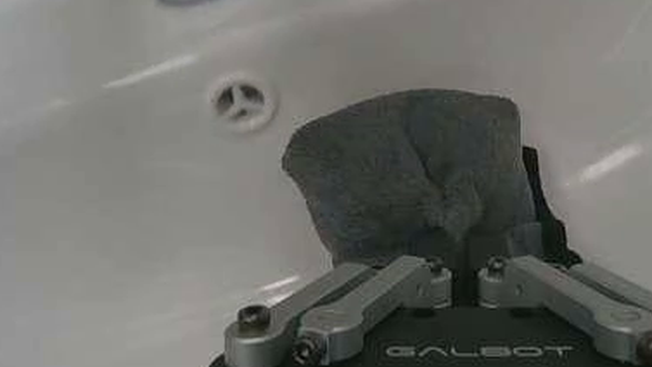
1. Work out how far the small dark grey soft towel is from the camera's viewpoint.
214 mm
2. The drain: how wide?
24 mm
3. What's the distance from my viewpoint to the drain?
256 mm
